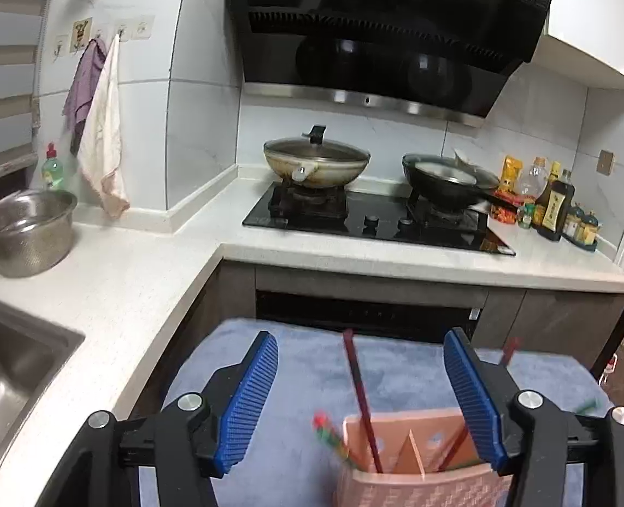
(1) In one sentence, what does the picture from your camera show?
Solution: Two black gripper arms with ridged blue pads are in front of a pink basket holding stick-like utensils on a blue-grey cloth, with a white counter, two covered pans on a stove and some bottles behind.
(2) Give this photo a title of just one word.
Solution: Kitchen
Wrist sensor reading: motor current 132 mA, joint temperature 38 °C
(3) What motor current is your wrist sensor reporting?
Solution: It reads 132 mA.
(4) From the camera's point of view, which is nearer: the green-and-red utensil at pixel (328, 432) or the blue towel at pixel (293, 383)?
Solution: green-and-red utensil
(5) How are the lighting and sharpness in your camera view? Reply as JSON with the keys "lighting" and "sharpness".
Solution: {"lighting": "bright and fairly even", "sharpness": "background fairly clear, some blur on the utensils in the foreground"}
